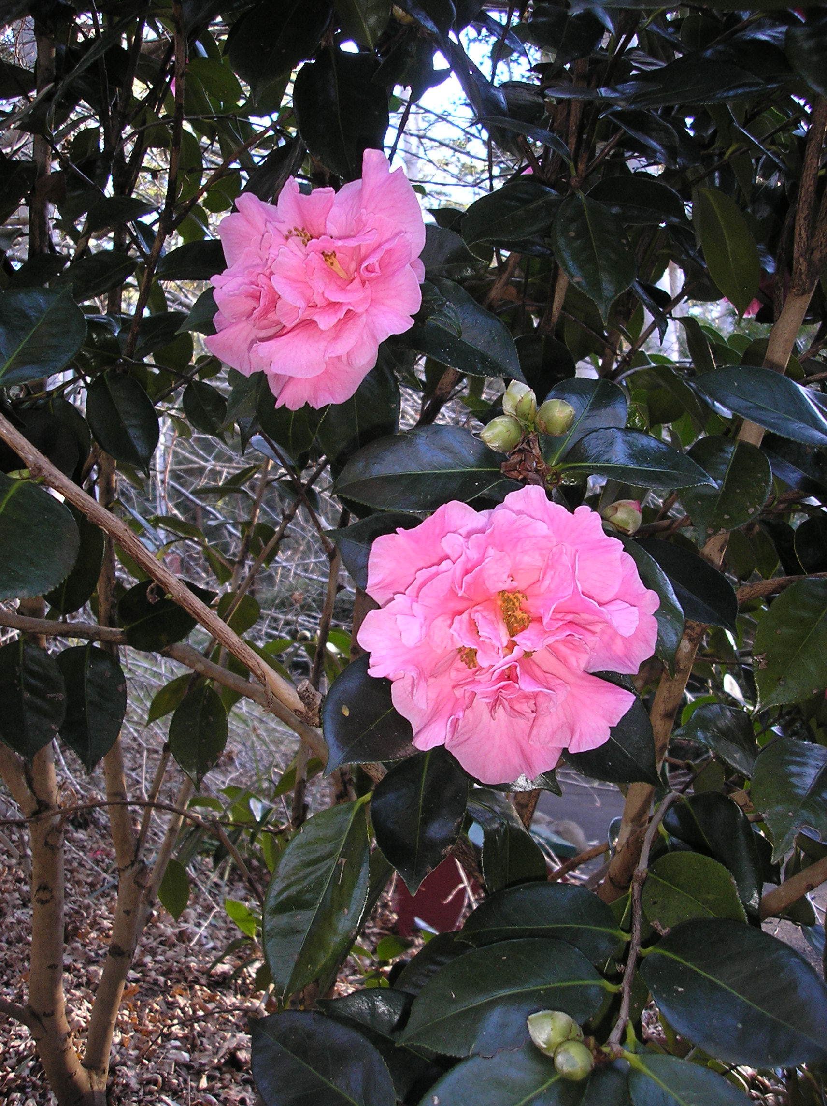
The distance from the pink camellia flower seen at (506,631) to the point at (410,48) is 33.9 centimetres.
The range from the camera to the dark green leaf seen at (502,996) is 42.1 centimetres.
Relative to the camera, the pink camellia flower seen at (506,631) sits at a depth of 40.7 centimetres.
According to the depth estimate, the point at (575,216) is 51.8 centimetres from the camera.
